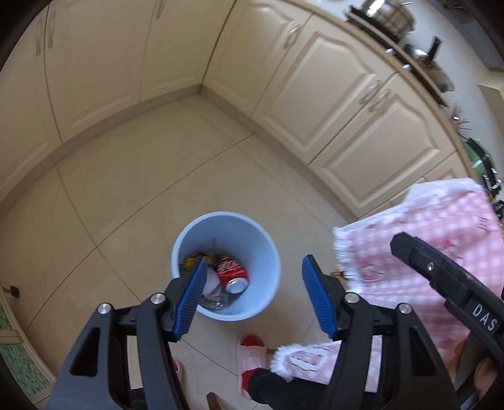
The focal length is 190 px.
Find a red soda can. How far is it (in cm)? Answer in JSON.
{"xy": [233, 278], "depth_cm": 53.4}
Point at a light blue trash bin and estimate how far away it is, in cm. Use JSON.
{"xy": [240, 238], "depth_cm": 53.1}
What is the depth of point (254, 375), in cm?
40.5
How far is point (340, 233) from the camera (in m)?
0.34
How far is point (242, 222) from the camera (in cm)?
47.5
